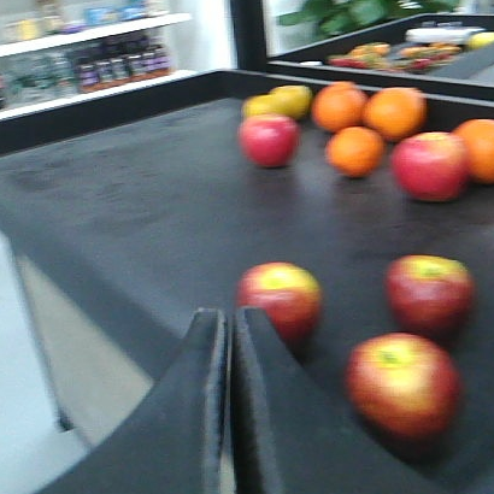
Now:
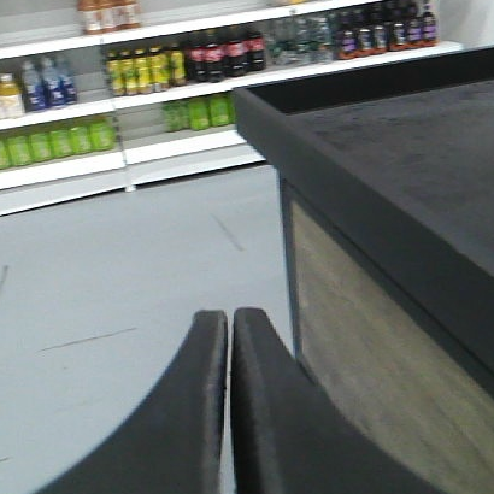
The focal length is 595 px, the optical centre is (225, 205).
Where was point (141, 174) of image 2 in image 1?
out of view
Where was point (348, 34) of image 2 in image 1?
[86, 68]
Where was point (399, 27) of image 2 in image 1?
[133, 59]
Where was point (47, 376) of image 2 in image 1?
out of view
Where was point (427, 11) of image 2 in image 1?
[157, 43]
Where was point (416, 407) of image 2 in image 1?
hidden
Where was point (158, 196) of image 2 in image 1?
out of view
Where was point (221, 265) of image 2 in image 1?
out of view
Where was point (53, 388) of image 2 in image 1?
out of view
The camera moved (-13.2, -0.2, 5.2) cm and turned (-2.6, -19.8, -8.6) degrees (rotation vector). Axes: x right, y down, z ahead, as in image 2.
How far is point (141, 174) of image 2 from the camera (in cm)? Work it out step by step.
Match in image 1: out of view, so can't triangulate
Depth by eye ≈ 280.3 cm
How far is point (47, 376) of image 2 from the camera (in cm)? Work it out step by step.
Match in image 1: out of view, so can't triangulate
Depth by eye ≈ 161.1 cm
